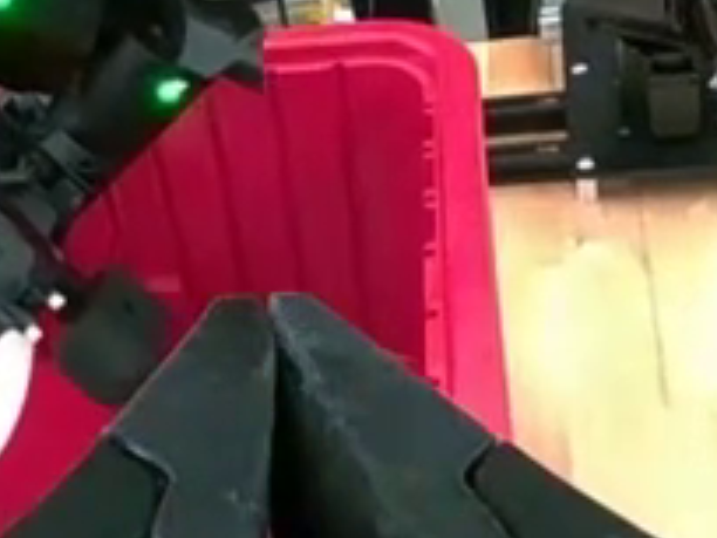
Query: From the camera's point of view, is point (462, 12) or point (311, 170) farther away?
Result: Point (462, 12)
Query: In this picture, how far from the camera is point (680, 131) in cm?
Result: About 74.0 centimeters
Query: From point (683, 261), how far is point (648, 279) in cm?
Result: About 2.5 centimeters
Query: Between point (683, 261) and point (107, 346), which is further from where the shot was taken?
Result: Point (683, 261)
Query: distance from point (107, 346) to point (680, 131) in cm?
Result: About 42.5 centimeters
Query: Point (142, 342) to point (462, 12), how far in cm?
Result: About 66.8 centimeters
Query: Does point (142, 342) appear deeper in the image than point (648, 279)? True or false?
Result: False
